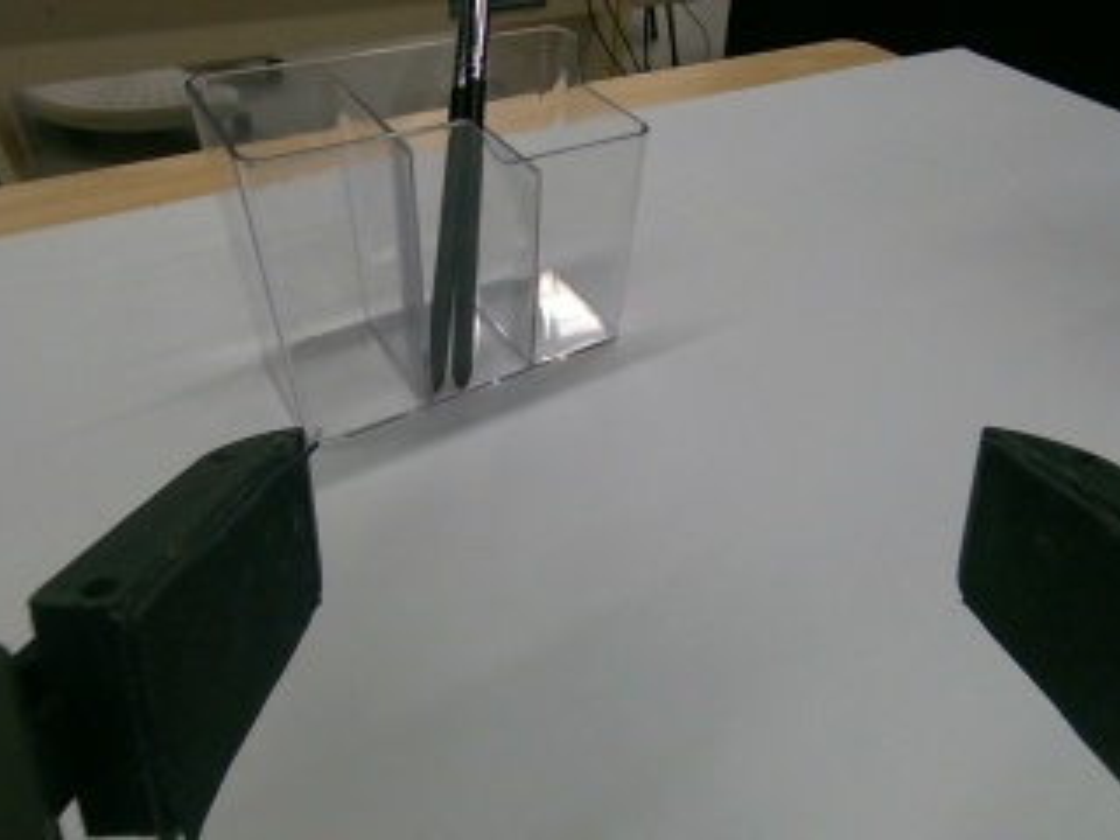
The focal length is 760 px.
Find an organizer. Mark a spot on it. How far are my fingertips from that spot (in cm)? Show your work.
Where the fingertips would meet: pixel (626, 470), depth ≈ 11.4 cm
Organizer: pixel (362, 110), depth ≈ 23.1 cm
Forward = object depth - fingertip depth = 23.1 - 11.4 = 11.7 cm
Right of the fingertips ≈ -7.0 cm
Down from the fingertips ≈ -10.2 cm
Distance = √(forward² + right² + down²) = √(11.7² + (-7.0)² + (-10.2)²) = 17.0 cm
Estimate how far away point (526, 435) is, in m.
0.26
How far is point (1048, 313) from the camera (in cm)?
33.5
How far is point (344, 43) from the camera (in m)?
1.38
